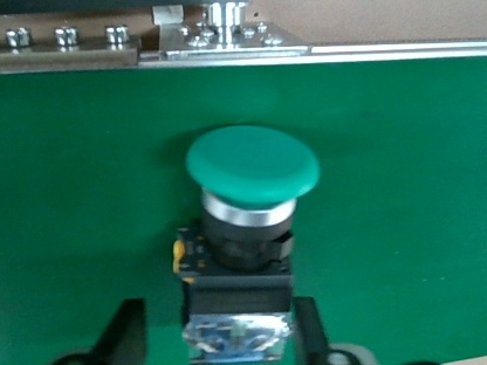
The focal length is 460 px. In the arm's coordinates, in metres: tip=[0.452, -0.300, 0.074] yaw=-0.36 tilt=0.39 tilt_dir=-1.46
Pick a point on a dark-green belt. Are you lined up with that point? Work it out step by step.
Dark-green belt: at (432, 167)
Spot straight below the gripper: (219, 321)
Error right in the picture: about 0.084 m
Error up in the picture: about 0.047 m
Picture right, in the arm's axes = (cos(yaw), sin(yaw)) = (cos(-0.36), sin(-0.36)) = (0.936, -0.352)
Picture up, in the arm's axes = (-sin(yaw), cos(yaw)) = (0.352, 0.936)
Move = error right * picture right + error up * picture up = 0.084 * (0.936, -0.352) + 0.047 * (0.352, 0.936) = (0.095, 0.014) m
New position = tip + move = (0.452, -0.300) + (0.095, 0.014) = (0.547, -0.286) m
Distance to move = sqrt(0.095^2 + 0.014^2) = 0.096 m
Lined up (within 0.02 m)? 0.096 >= 0.02, so no
